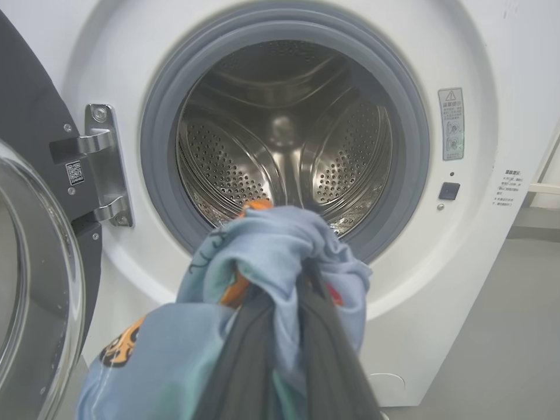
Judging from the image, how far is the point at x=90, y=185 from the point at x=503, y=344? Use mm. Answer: 934mm
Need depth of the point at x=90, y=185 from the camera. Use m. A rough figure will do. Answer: 0.28m
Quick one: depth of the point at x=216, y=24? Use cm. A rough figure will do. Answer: 26cm
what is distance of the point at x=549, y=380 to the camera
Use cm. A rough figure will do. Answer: 60cm
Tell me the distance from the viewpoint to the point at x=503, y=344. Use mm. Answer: 691mm
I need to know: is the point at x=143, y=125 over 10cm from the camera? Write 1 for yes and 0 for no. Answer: 1
